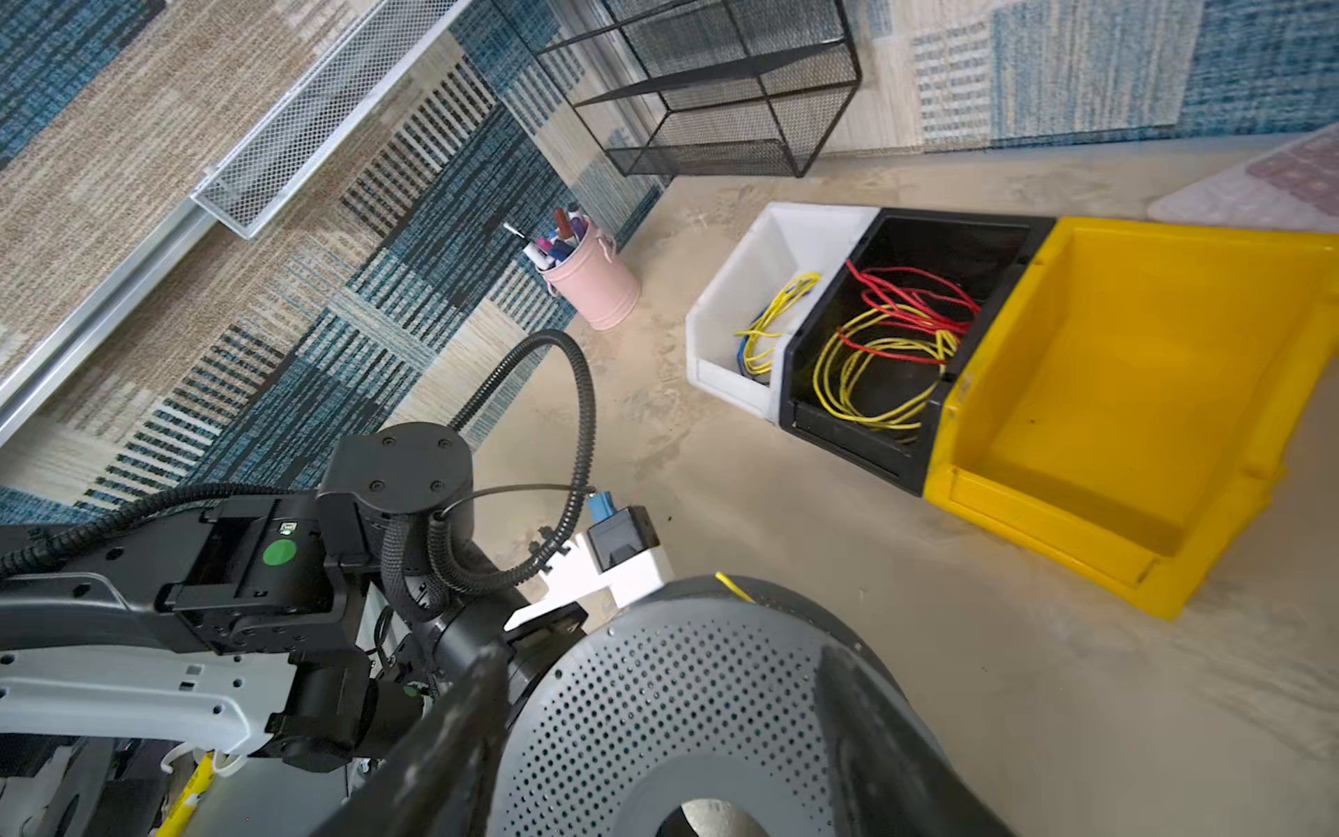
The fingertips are 26.7 centimeters off the tabletop.
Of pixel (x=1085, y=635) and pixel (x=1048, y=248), pixel (x=1048, y=248) is higher.
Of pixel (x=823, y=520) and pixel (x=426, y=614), pixel (x=426, y=614) is higher.
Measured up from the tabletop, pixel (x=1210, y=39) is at 5.0 centimeters.
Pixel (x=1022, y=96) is 2.7 centimeters above the tabletop.
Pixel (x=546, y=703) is 18.4 centimeters above the tabletop.
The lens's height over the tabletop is 35.6 centimeters.
